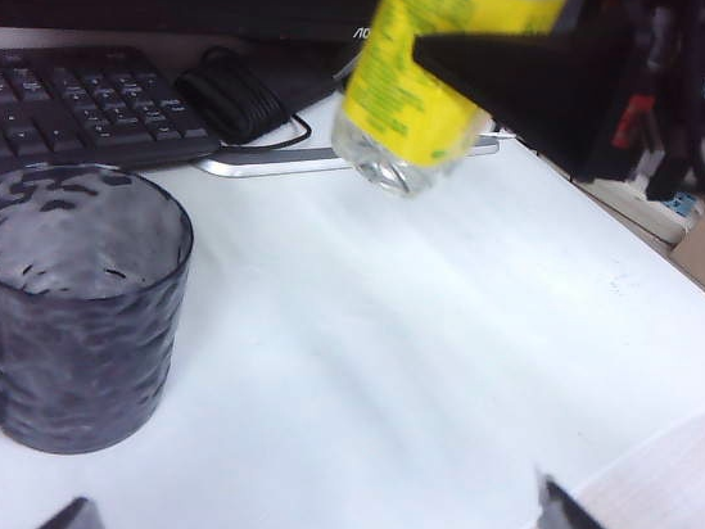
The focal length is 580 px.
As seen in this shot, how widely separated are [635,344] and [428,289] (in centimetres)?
16.3

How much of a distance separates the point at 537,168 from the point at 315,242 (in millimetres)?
293

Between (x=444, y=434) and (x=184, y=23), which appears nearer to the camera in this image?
(x=444, y=434)

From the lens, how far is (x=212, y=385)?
0.959 ft

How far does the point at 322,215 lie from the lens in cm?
42.5

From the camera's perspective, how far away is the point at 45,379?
211 mm

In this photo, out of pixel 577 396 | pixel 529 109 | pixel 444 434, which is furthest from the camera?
pixel 577 396

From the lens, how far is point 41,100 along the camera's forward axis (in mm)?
380

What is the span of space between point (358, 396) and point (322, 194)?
0.181 meters

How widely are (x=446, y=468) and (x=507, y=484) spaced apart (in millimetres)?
35

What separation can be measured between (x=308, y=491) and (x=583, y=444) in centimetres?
17.1

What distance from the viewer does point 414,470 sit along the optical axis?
11.41 inches

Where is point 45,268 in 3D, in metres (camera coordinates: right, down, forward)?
(-0.129, 0.002, 0.251)

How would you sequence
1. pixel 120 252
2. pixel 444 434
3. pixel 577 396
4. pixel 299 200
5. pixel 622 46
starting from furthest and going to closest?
pixel 299 200, pixel 577 396, pixel 444 434, pixel 120 252, pixel 622 46

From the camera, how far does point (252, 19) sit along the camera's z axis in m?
0.404

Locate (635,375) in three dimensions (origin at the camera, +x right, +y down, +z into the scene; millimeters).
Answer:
(196, 77, 397)

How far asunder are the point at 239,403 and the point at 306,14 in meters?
0.282

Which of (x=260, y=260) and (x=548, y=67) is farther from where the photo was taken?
(x=260, y=260)

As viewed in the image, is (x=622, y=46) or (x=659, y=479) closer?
(x=622, y=46)

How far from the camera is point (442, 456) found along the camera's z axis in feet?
0.989

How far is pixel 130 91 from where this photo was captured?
1.365ft

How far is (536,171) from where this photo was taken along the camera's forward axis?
0.581 meters

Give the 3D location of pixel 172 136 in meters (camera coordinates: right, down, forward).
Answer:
(-0.119, -0.085, 0.394)
